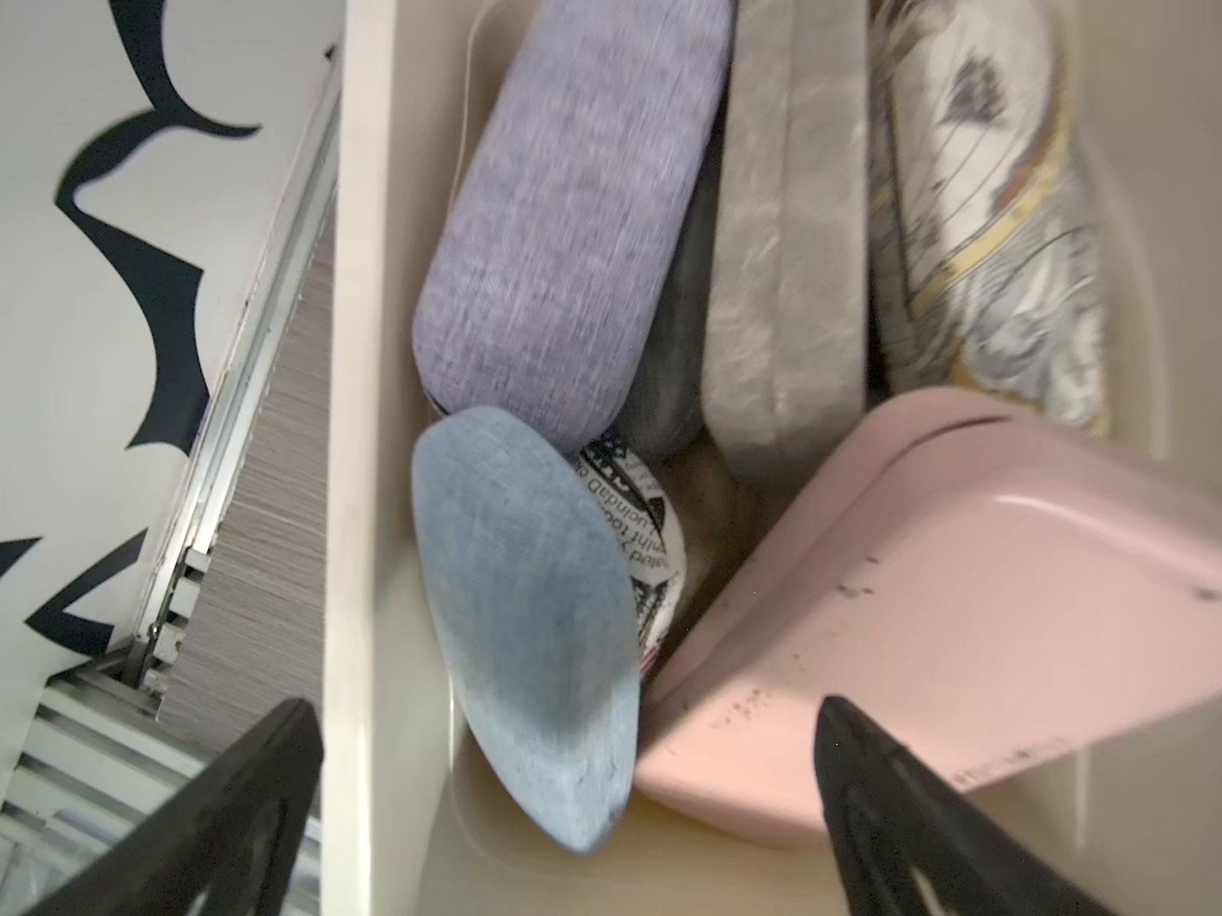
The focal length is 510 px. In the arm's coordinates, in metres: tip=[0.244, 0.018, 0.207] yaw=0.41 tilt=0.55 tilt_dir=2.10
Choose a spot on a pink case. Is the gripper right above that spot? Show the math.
Pink case: pixel (1025, 555)
Spot straight below the gripper: (562, 676)
Offset right in the image ≈ 0.085 m
Offset up in the image ≈ 0.030 m
Image right, in the arm's axes = (cos(yaw), sin(yaw)) = (cos(0.41), sin(0.41)) = (0.917, 0.399)
Image up, in the arm's axes = (-sin(yaw), cos(yaw)) = (-0.399, 0.917)
Move = offset right × image right + offset up × image up = 0.085 × (0.917, 0.399) + 0.030 × (-0.399, 0.917) = (0.066, 0.061) m
Target = tip + move = (0.244, 0.018) + (0.066, 0.061) = (0.310, 0.079) m
Distance to move = √(0.066² + 0.061²) = 0.090 m
Lined up (within 0.02 m)? 0.090 ≥ 0.02, so no
